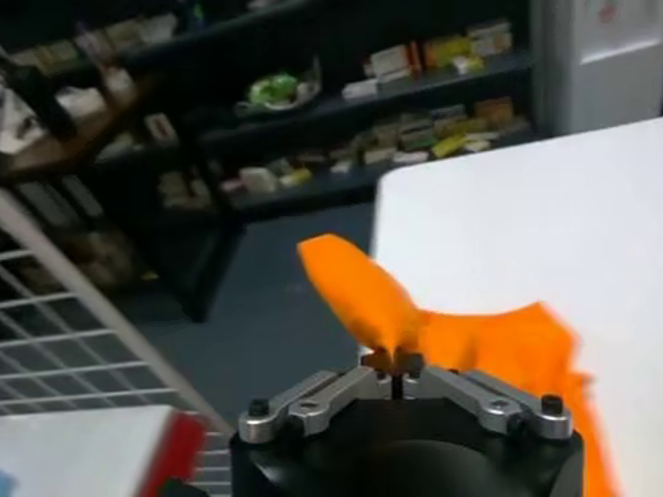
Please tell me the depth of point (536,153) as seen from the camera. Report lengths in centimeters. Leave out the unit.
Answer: 54.9
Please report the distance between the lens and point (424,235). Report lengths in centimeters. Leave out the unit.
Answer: 50.8
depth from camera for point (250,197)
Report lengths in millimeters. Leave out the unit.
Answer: 2077
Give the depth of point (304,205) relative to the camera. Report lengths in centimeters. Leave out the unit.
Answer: 210.5
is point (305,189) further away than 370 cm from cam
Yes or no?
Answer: no
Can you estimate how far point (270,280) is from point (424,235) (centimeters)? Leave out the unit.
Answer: 134.2
